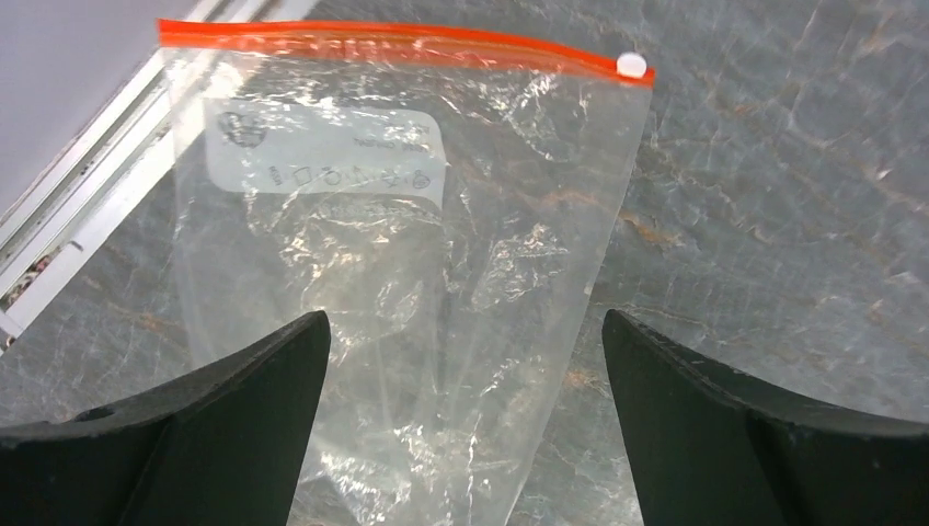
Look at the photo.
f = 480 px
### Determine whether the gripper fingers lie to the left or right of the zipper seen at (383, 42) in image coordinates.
right

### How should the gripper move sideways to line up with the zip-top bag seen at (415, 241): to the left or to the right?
left

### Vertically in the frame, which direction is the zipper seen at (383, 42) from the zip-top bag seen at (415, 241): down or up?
up

